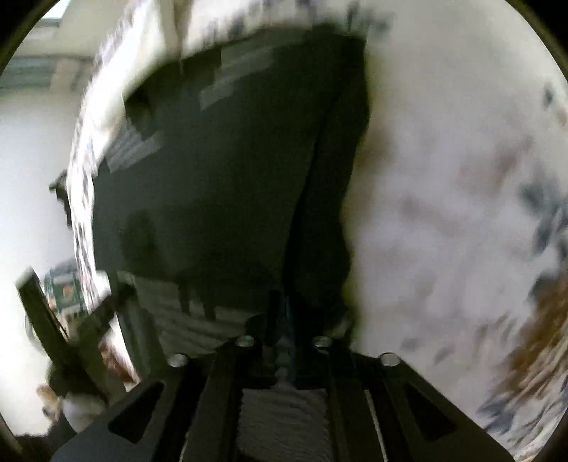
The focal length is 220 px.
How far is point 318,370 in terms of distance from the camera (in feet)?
0.221

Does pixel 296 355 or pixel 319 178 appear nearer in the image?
pixel 296 355

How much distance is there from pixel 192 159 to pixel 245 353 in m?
0.150

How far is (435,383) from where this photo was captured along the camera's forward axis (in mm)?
103

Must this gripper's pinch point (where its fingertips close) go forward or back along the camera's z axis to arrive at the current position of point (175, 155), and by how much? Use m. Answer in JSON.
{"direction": "forward", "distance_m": 0.037}

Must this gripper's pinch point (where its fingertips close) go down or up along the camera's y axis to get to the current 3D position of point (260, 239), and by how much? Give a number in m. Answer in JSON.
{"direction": "up", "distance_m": 0.036}

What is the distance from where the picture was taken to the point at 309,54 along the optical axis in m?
0.108

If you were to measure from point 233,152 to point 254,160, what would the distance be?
1.9 centimetres

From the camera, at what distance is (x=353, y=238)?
128 mm

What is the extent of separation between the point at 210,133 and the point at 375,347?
19.8 centimetres

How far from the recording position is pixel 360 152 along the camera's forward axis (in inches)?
4.65

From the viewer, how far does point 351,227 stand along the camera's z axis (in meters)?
0.128

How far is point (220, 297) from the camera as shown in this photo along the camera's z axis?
0.169 meters

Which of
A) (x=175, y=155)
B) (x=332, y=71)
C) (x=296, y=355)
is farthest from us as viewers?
(x=175, y=155)

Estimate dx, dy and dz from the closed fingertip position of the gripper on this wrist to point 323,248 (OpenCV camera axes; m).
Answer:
(0.025, -0.031, 0.005)

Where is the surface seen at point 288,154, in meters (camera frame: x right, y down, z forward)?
(0.004, -0.053, 0.131)

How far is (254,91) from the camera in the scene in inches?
5.08

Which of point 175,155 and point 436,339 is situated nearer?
point 436,339

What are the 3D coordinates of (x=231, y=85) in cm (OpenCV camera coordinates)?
(-3.8, -11.8, 13.4)

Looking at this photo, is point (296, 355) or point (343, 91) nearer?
point (296, 355)

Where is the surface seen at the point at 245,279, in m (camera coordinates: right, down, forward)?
(-0.027, 0.029, 0.157)

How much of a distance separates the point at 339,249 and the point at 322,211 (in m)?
0.026

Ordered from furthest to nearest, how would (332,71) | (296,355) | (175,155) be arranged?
1. (175,155)
2. (332,71)
3. (296,355)

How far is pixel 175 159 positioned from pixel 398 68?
19.1 centimetres

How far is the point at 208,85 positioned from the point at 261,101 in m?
0.060

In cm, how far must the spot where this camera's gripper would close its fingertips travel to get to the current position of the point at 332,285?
3.2

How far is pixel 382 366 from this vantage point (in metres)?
0.063
